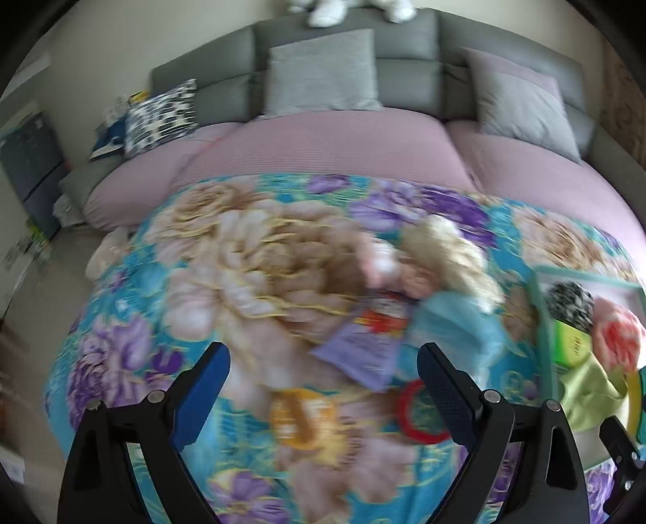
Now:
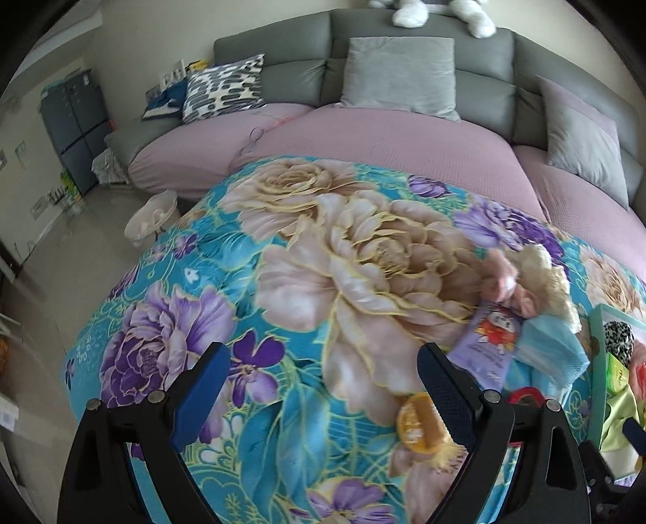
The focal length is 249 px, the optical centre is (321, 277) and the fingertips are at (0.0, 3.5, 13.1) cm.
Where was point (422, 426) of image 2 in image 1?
[296, 422]
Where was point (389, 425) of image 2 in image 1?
[270, 421]
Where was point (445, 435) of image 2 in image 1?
[321, 432]
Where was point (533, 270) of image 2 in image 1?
[423, 245]
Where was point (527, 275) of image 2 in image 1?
[418, 252]
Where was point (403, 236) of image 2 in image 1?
[291, 238]
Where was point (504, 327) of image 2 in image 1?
[388, 313]
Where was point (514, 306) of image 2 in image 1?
[404, 289]
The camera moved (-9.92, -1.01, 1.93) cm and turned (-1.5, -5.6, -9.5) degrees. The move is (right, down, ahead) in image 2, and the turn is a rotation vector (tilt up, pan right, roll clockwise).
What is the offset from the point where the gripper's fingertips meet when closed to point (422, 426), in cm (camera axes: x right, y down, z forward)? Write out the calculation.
In image 1: (296, 422)
Lens distortion: too large to triangulate
Estimated depth ≈ 15.4 cm
Right of the camera ≈ 7.7 cm
Down from the camera ≈ 11.4 cm
Offset = (right, down, depth) − fingertips = (7.7, 11.4, 15.4) − (0.0, 3.5, 13.1) = (7.7, 7.9, 2.3) cm
Between the fingers? no
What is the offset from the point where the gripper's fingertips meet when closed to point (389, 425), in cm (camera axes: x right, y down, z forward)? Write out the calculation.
In image 1: (270, 421)
Lens distortion: too large to triangulate
Estimated depth ≈ 17.2 cm
Right of the camera ≈ 5.5 cm
Down from the camera ≈ 12.1 cm
Offset = (right, down, depth) − fingertips = (5.5, 12.1, 17.2) − (0.0, 3.5, 13.1) = (5.5, 8.6, 4.1) cm
Between the fingers? no
